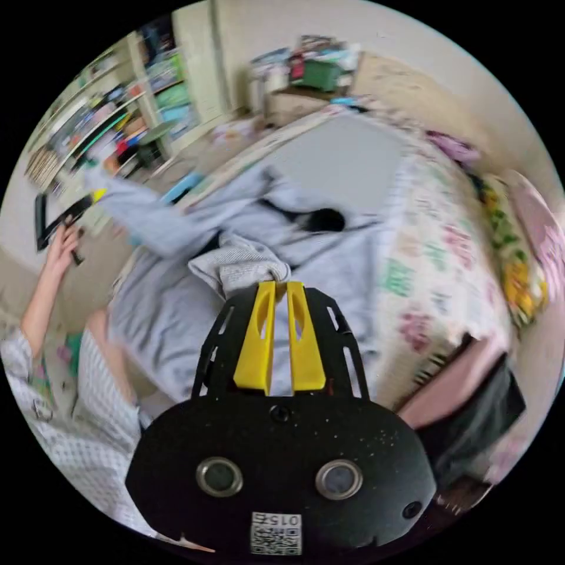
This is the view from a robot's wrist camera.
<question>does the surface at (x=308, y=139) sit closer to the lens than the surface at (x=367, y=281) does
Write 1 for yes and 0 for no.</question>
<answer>0</answer>
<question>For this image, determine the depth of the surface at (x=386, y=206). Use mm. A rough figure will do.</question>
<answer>419 mm.</answer>
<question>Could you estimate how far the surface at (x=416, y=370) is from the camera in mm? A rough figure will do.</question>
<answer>292 mm.</answer>
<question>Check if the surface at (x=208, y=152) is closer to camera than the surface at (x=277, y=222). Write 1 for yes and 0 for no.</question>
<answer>0</answer>
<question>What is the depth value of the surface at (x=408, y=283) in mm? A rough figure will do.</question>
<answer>352 mm.</answer>
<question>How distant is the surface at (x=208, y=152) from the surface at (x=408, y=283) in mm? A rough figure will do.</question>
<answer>1922 mm.</answer>
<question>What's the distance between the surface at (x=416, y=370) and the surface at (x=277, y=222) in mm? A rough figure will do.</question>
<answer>506 mm.</answer>
